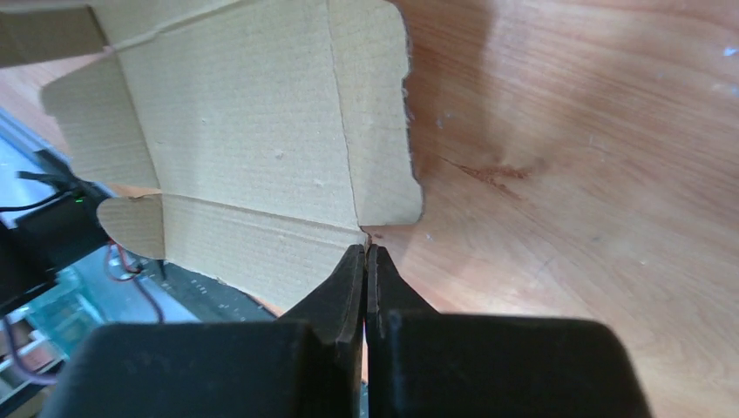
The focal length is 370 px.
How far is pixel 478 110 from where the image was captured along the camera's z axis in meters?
0.119

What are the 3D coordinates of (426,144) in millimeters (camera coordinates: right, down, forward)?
(22, -23, 136)

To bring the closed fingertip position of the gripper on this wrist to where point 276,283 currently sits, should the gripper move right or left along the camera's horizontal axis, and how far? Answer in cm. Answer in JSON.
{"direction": "left", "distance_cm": 4.3}

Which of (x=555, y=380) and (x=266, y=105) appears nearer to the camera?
(x=555, y=380)

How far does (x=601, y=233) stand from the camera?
118 millimetres

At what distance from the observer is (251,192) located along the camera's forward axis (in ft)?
0.653

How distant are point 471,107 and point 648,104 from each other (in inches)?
1.82

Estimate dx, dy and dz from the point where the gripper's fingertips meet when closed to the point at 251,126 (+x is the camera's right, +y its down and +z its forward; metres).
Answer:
(-0.049, -0.056, 0.029)

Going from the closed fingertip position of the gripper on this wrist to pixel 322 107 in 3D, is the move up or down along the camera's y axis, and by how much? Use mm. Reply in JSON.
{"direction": "up", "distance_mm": 58}

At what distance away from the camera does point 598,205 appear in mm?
114

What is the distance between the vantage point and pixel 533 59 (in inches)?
4.05

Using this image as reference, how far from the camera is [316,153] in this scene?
162mm

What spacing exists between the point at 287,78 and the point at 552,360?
146 millimetres

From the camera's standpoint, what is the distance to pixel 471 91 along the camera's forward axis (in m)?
0.117

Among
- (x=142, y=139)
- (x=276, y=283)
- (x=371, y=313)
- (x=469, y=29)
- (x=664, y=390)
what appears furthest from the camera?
(x=142, y=139)

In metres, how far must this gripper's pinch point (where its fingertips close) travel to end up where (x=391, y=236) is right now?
0.030

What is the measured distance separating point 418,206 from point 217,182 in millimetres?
125

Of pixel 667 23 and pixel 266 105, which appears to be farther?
pixel 266 105

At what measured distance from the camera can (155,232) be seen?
258 millimetres

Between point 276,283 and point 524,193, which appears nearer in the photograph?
point 524,193

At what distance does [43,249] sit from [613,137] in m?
0.439

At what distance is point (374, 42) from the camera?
12.4cm

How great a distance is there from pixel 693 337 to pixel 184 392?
0.152 meters

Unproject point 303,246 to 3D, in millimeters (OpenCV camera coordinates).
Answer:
(-31, 20, 188)

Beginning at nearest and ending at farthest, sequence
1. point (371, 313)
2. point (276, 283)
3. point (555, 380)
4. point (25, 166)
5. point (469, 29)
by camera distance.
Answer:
point (555, 380), point (371, 313), point (469, 29), point (276, 283), point (25, 166)

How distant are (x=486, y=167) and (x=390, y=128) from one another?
37 millimetres

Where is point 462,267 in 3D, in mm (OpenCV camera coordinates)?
(41, 26, 159)
